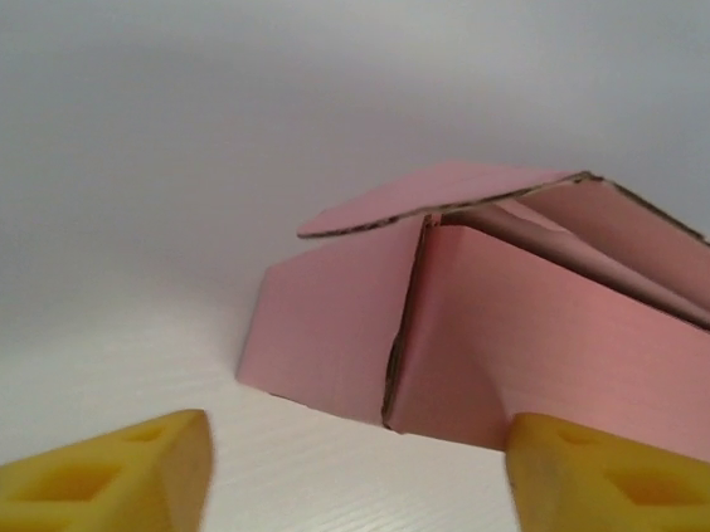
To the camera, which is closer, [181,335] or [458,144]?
[181,335]

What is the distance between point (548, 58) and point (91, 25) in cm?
22.7

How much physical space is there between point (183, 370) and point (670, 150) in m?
0.322

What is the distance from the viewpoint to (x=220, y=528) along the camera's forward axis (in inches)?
6.46

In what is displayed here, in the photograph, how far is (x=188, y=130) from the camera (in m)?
0.176

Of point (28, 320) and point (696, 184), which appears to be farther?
point (696, 184)

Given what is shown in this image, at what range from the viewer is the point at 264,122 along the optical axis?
18.9 centimetres

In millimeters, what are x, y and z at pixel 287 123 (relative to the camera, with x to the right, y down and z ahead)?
(-27, -56, 194)

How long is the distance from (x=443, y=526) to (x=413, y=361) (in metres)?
0.151

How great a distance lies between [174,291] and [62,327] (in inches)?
1.35

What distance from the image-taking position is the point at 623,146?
0.292 m

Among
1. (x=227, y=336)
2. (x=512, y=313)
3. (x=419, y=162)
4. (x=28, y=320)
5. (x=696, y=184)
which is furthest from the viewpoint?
(x=696, y=184)

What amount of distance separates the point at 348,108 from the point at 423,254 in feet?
0.451

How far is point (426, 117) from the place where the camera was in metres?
0.226

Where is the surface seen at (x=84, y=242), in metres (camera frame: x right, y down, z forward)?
(-0.086, -0.008, 0.157)

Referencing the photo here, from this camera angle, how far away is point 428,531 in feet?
0.650

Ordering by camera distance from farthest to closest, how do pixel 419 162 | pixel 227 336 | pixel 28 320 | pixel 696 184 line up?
pixel 696 184 > pixel 419 162 > pixel 227 336 > pixel 28 320

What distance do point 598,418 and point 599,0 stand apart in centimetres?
29.9

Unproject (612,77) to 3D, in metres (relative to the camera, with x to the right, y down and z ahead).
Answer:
(0.158, -0.116, 0.296)

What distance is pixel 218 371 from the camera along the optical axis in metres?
0.171

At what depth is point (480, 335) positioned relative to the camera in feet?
0.286

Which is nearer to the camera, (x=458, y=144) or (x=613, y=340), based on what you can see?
(x=613, y=340)

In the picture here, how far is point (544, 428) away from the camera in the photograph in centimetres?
8.2
